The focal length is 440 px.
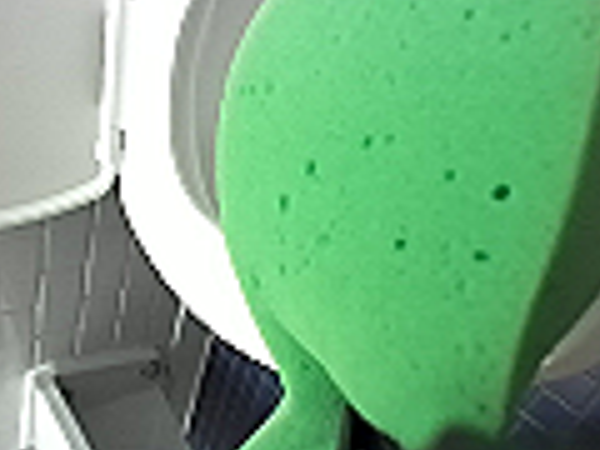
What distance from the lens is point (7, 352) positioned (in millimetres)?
846

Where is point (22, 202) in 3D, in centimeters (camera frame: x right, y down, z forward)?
(-28.1, -2.3, 45.3)

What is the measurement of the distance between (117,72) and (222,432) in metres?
1.039

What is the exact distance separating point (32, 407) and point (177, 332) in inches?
13.30

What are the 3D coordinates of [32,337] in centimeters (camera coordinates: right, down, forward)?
(-51.8, 21.9, 86.8)

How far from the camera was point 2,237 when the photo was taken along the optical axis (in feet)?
2.440

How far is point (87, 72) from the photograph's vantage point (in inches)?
17.56

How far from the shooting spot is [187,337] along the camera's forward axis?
116.4 cm

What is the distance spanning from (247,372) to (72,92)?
2.708ft

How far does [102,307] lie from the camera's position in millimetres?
947

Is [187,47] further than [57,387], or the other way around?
[57,387]

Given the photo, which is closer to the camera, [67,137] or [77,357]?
[67,137]

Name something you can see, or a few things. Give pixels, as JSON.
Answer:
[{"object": "sponge", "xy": [422, 197]}]

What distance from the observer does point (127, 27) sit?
1.417 ft

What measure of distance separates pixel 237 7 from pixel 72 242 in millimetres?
615

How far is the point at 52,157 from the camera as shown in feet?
1.498

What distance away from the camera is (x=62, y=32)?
42.3cm
